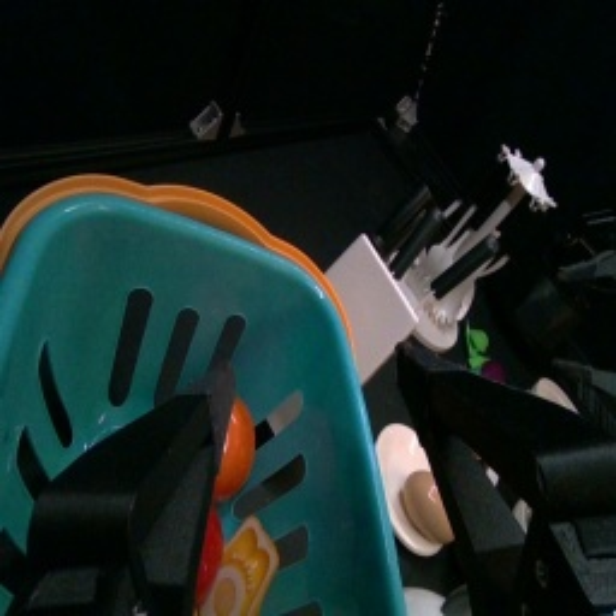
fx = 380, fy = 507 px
Input: Which is further into the scene, the spot at pixel column 492, row 559 or the spot at pixel column 111, row 554?
Output: the spot at pixel column 492, row 559
Input: Which is further into the scene, the spot at pixel column 513, row 176 or the spot at pixel column 600, row 504?
Output: the spot at pixel column 513, row 176
Input: Which is further into the scene, the spot at pixel column 552, row 504 or the spot at pixel column 487, row 203?
Output: the spot at pixel column 487, row 203
Input: depth from camera for the spot at pixel column 51, row 532
Output: 6.8 cm
Input: How far from the spot at pixel column 487, row 203 is the spot at pixel column 600, row 504?
Output: 43.3 cm
Input: What distance is there between the spot at pixel column 513, row 176 and the spot at pixel column 51, row 532?
Output: 49.3 cm
